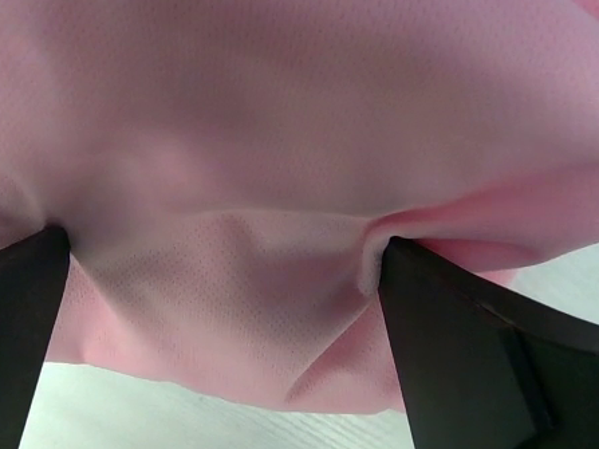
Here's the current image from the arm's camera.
Exercise: find the lateral displacement from the fingertips to the pink cloth @ (243, 67). Give it in meters. Positive means right. Answer: 0.006
